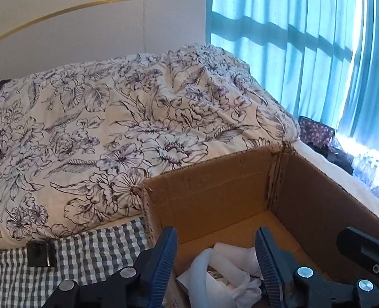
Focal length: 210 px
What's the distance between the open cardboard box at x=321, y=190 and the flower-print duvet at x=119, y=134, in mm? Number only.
437
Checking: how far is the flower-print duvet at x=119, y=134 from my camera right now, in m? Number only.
0.499
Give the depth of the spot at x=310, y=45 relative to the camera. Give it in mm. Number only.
1349
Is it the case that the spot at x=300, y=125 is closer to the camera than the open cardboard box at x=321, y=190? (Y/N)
N
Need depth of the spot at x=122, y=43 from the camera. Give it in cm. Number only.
96.1
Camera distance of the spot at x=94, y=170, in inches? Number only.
15.9
